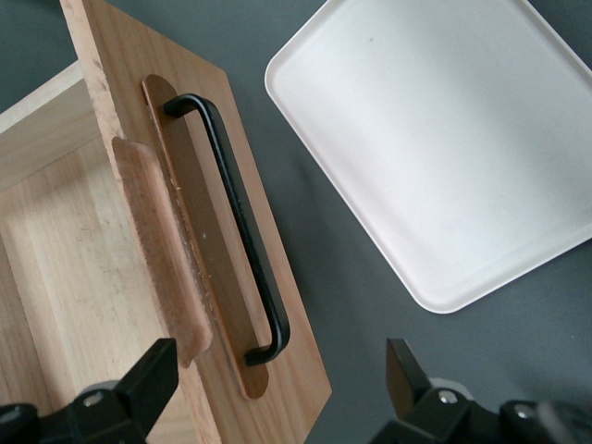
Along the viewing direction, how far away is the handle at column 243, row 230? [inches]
approx. 7.8 inches
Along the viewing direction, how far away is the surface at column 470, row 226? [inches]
approx. 15.7 inches
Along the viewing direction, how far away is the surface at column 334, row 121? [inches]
approx. 17.6 inches
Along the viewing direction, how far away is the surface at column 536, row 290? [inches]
approx. 15.0 inches
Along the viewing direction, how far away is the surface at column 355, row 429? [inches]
approx. 18.6 inches
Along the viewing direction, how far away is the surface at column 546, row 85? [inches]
approx. 14.2 inches
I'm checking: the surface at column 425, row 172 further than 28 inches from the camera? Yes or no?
no
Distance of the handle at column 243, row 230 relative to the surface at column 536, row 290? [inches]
approx. 13.6 inches
